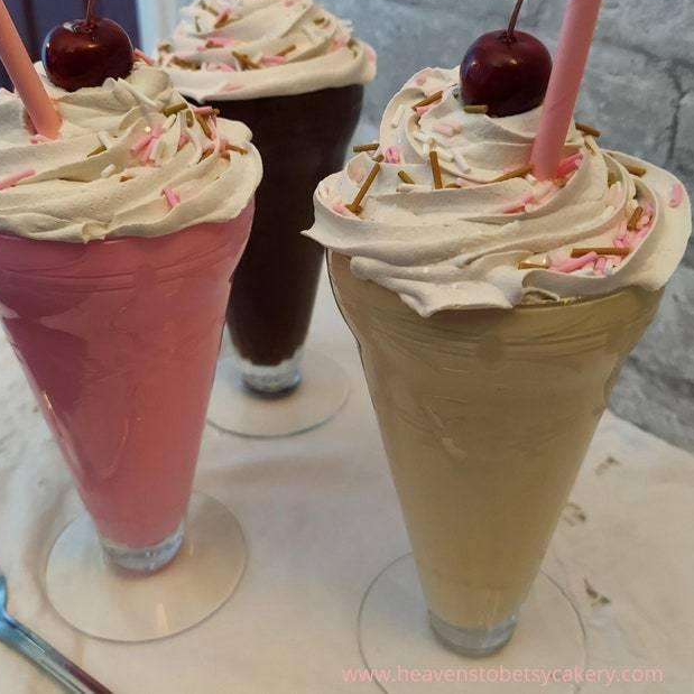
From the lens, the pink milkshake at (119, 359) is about 380mm away.
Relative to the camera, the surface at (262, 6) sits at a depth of 475mm.
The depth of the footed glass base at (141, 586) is 431mm.
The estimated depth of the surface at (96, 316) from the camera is 365mm.
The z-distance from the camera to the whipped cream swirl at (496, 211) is 337mm.
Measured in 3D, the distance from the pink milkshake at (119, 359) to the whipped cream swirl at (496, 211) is 117mm.
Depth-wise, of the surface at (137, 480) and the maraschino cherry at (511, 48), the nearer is the maraschino cherry at (511, 48).
